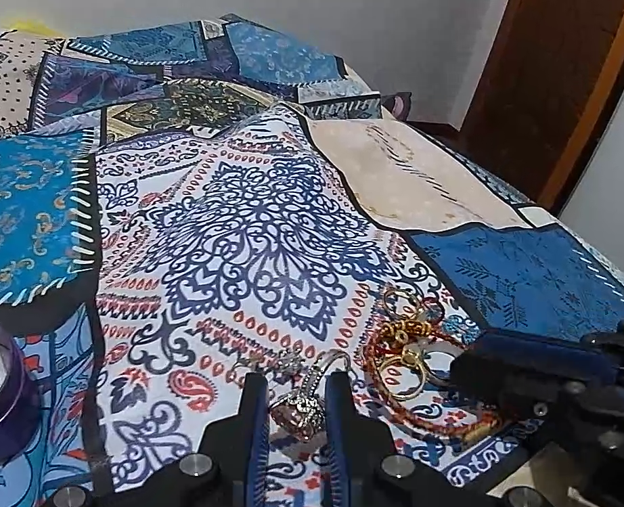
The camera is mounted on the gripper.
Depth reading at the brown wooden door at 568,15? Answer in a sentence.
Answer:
I'd estimate 1.38 meters.
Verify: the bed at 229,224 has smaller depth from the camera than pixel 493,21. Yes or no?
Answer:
yes
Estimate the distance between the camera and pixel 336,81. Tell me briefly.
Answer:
Somewhere near 0.69 meters.
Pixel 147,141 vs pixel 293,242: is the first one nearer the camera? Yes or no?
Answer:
no
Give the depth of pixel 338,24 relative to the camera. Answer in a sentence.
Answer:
The camera is 1.55 meters from pixel 338,24.
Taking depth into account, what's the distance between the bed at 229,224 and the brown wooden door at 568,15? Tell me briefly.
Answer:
Around 2.01 meters, point to point.
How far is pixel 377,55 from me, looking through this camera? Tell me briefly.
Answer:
Depth: 1.75 meters.
